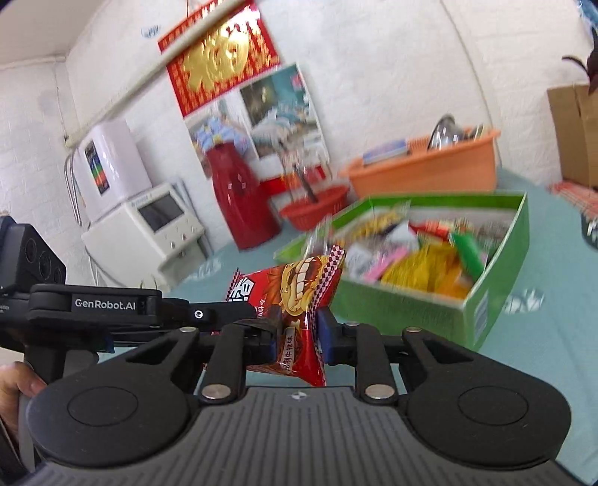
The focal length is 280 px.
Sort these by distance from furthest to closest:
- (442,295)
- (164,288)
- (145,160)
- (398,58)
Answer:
(145,160)
(164,288)
(398,58)
(442,295)

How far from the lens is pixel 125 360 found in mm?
62

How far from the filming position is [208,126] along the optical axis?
0.758m

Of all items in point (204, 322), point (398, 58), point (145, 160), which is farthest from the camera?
point (145, 160)

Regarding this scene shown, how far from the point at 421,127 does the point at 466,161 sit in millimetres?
273

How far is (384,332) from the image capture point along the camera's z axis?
25.5 centimetres

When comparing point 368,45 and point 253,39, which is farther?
point 253,39

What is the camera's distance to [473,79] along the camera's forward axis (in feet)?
1.683

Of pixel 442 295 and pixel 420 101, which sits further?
pixel 420 101

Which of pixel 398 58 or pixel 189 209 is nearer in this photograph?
pixel 398 58

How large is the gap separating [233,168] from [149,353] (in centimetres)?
67.2

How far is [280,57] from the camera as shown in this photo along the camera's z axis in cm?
63.3

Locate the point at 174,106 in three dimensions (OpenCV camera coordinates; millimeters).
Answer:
(-414, -448, 772)

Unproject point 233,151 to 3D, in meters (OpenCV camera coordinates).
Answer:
(-0.177, -0.241, 0.693)

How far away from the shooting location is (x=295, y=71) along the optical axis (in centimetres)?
62.2

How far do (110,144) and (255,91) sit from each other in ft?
1.606

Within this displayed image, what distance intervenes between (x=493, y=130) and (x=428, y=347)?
48.8 centimetres

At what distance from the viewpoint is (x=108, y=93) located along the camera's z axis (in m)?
0.813

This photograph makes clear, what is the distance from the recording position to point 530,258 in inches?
9.65

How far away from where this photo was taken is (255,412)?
0.049 meters

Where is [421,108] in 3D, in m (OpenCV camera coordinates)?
(0.305, -0.339, 0.595)

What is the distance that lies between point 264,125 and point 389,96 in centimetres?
34.4

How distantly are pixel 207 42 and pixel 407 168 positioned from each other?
70.3 cm
